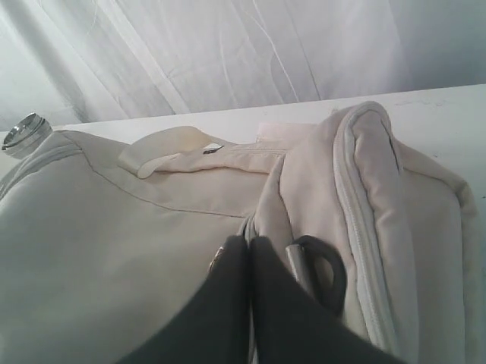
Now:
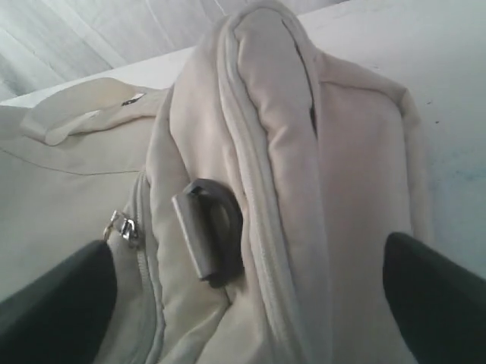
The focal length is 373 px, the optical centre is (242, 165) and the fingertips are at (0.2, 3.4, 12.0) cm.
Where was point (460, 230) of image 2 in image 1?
out of view
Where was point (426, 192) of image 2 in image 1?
[479, 278]
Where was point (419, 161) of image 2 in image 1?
[473, 248]
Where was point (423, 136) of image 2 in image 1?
[479, 227]
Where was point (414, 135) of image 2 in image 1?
[472, 224]
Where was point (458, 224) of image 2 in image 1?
out of view
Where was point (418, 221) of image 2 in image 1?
[469, 301]
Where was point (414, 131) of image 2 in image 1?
[472, 221]
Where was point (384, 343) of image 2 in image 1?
out of view
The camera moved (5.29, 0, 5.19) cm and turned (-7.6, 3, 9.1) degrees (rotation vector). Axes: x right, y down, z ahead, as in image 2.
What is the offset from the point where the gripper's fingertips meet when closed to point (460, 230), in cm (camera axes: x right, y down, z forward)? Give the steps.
Same point in image 1: out of view, so can't triangulate
Estimated depth ~ 25.6 cm
Right of the camera ~ 14.8 cm
Down from the camera ~ 4.4 cm
Offset = (right, down, depth) - fingertips = (14.8, 4.4, 25.6) - (0.2, 3.4, 12.0) = (14.6, 1.0, 13.6) cm
Would closing now pinch that exact spot? no
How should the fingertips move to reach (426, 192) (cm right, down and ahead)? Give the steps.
Same point in image 1: (479, 278)
Lens distortion: small
With the camera's turn undone = (479, 278) rotated by (7.6, -3, -9.1) degrees = (457, 189)
Shift in x = 457 - 426 = 31 px
Pixels from centre = 457 - 242 = 215 px
Depth = (focal length * move right - pixels from centre * move ahead) / shift = (373 * 5.29 - 215 * 5.19) / 31 = (1973.17 - 1115.85) / 31 = 857.32 / 31 = 27.7 cm
Right of the camera = (x - centre x) * depth / focal length = (426 - 242) * 27.7 / 373 = 13.7 cm
Down from the camera = (y - centre y) * depth / focal length = (192 - 165) * 27.7 / 373 = 2.0 cm
Offset = (right, down, depth) - fingertips = (13.7, 2.0, 27.7) - (0.2, 3.4, 12.0) = (13.5, -1.4, 15.7) cm
Would closing now pinch that exact spot? no
